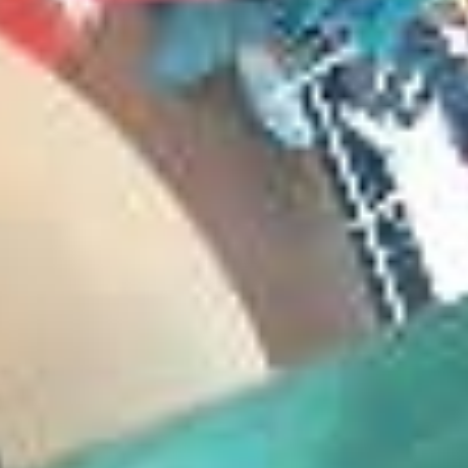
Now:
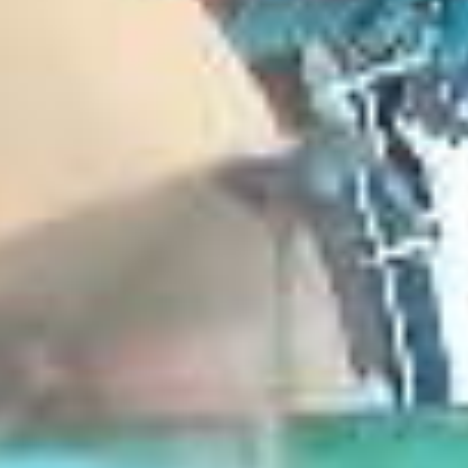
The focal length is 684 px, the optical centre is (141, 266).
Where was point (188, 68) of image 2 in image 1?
[41, 134]
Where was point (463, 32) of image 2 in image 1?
[389, 14]
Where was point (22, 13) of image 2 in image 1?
out of view
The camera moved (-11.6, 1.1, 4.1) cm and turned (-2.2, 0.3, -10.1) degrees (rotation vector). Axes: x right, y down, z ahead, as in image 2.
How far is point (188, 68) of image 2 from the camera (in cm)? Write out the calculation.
Match in image 1: (41, 134)
Lens distortion: too large to triangulate
Estimated depth: about 60.9 cm
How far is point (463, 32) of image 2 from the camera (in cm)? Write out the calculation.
Match in image 1: (389, 14)
Lens distortion: too large to triangulate
Estimated depth: about 238.6 cm
